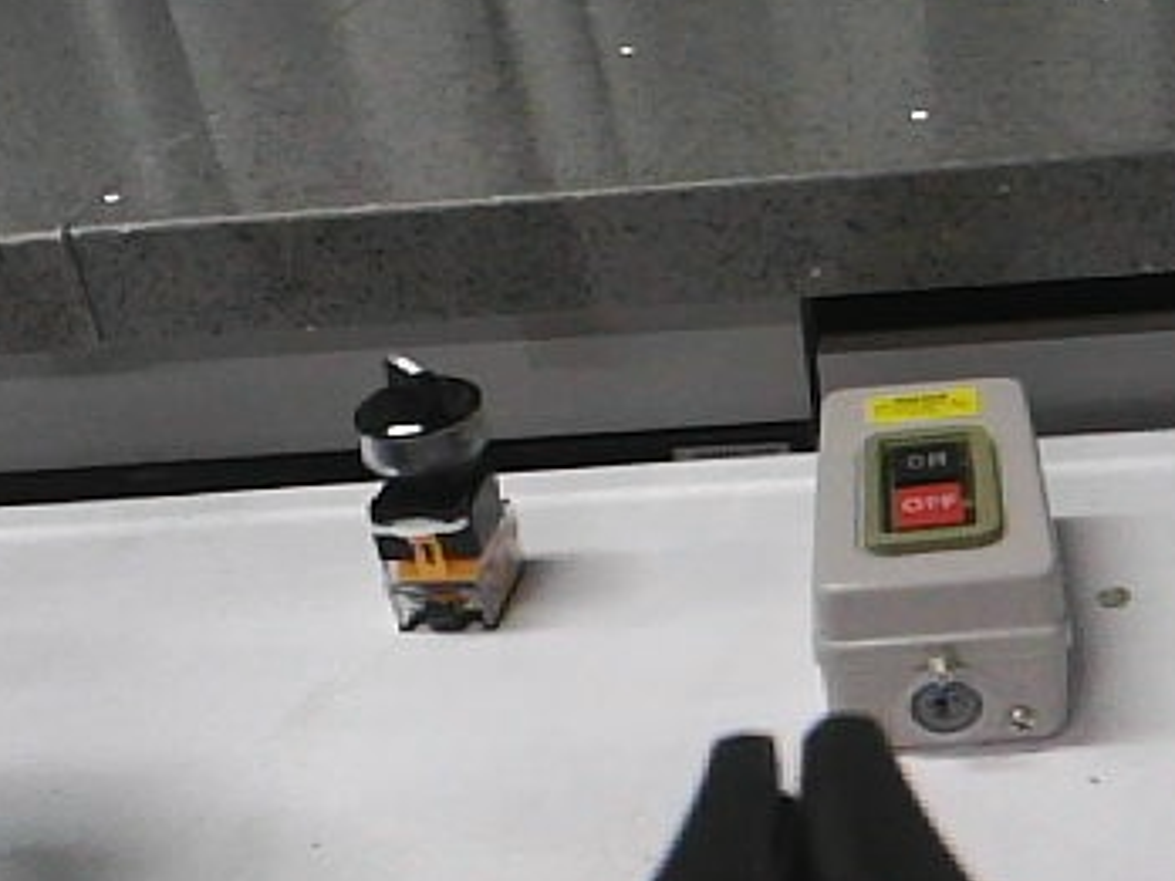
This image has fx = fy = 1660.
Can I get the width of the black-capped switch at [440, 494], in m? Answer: roughly 0.035 metres
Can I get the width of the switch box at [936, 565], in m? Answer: roughly 0.058 metres
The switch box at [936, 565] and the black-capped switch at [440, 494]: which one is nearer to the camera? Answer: The switch box.
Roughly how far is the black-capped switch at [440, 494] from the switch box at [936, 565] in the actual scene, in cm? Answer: Roughly 14.5 centimetres in a straight line.
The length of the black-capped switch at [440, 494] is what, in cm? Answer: 7.6 centimetres.
